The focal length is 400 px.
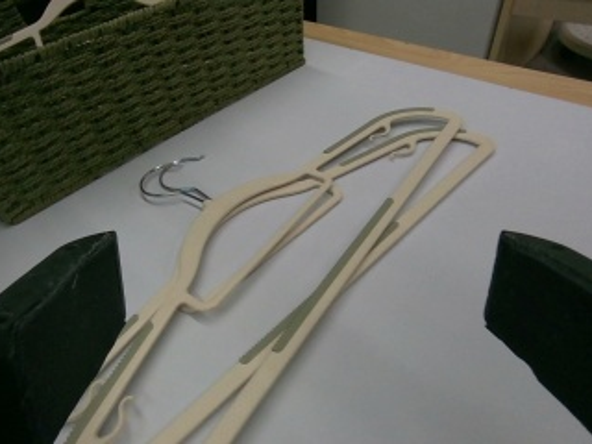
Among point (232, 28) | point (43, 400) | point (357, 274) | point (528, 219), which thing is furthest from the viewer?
point (232, 28)

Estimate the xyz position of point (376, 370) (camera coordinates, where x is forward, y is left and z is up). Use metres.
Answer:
(0.222, -0.043, -0.081)

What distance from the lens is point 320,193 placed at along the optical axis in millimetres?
316

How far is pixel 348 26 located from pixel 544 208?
1.518 m

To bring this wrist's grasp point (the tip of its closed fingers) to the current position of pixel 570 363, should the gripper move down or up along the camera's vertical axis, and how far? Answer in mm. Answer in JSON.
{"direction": "down", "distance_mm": 19}

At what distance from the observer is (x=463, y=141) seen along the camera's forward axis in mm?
362

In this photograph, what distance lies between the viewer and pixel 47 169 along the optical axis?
1.061ft

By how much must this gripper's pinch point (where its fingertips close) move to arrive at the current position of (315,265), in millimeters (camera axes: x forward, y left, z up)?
(163, -12, -23)

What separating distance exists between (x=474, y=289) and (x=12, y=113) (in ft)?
1.146

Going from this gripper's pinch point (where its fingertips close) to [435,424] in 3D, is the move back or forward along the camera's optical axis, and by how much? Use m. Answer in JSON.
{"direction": "forward", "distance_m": 0.088}

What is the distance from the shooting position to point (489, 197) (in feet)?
1.023

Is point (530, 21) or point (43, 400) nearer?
point (43, 400)

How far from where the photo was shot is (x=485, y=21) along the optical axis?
4.358ft

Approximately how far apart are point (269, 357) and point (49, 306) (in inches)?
7.00

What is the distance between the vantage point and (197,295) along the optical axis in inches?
10.42

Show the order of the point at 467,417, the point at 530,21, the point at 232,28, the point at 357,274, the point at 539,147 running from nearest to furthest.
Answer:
the point at 467,417 < the point at 357,274 < the point at 539,147 < the point at 232,28 < the point at 530,21

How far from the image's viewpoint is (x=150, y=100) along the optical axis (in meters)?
0.369

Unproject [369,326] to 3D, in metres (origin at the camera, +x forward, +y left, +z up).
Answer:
(0.241, -0.043, -0.062)

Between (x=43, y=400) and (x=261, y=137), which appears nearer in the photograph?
(x=43, y=400)

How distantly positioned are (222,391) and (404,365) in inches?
3.91

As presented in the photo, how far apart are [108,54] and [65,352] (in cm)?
32.2

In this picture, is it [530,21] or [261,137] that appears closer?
[261,137]

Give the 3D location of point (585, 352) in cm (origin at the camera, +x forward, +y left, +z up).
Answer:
(7.4, -5.0, -2.3)

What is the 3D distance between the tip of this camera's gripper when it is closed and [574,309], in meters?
0.062

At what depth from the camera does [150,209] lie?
0.329 meters

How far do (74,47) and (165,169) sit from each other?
121 mm

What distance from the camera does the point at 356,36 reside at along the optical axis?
58.6cm
